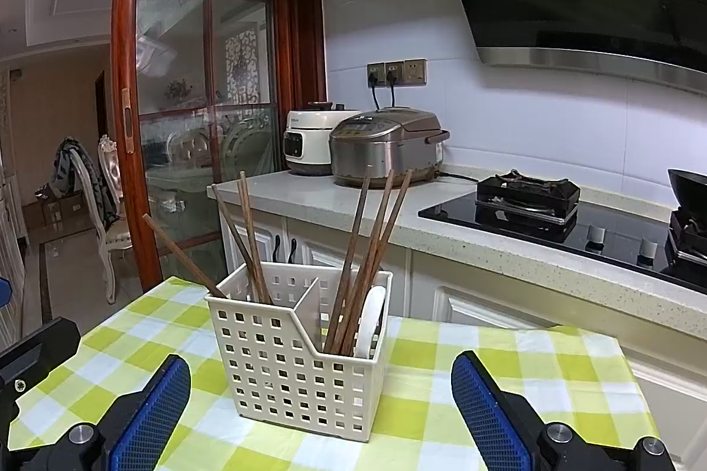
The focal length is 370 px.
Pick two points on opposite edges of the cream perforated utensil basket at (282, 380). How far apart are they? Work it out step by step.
True size ~ 16.1 cm
Edges: (288, 426), (301, 265)
Size in pixels = sqrt((301 - 288)**2 + (426 - 265)**2) = 162 px
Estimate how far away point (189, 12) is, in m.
1.064
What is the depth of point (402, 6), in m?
1.050
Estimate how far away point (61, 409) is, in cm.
34.3
